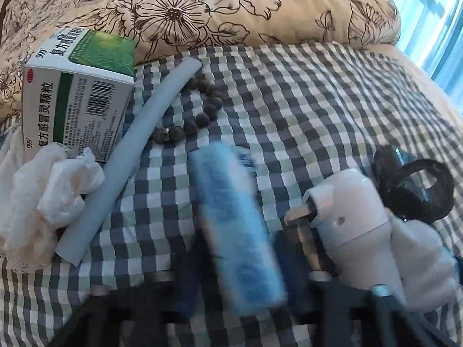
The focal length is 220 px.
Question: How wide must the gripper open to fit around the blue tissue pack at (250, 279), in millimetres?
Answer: Approx. 23 millimetres

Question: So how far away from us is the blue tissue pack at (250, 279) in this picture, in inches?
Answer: Approx. 2.9 inches

